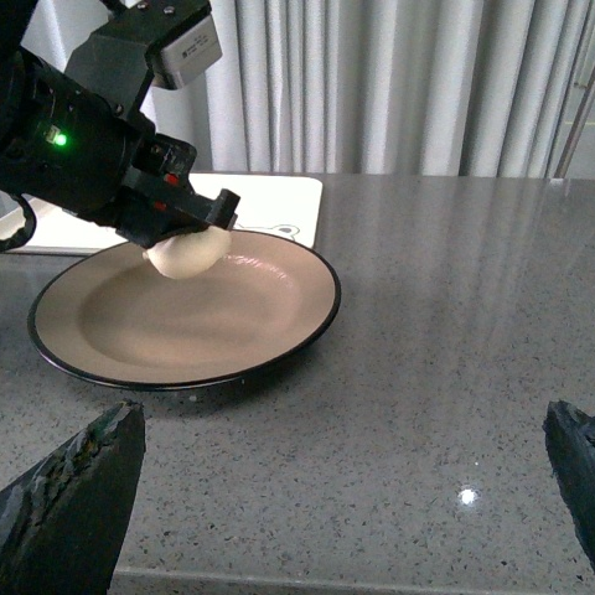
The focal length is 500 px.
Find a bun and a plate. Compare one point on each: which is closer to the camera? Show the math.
Bun: pixel (187, 253), depth ≈ 30.6 cm
Plate: pixel (270, 322), depth ≈ 37.9 cm
Depths: 30.6 < 37.9
Answer: bun
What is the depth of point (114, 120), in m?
0.25
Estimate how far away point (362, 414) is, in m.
0.32
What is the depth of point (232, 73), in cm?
72.9
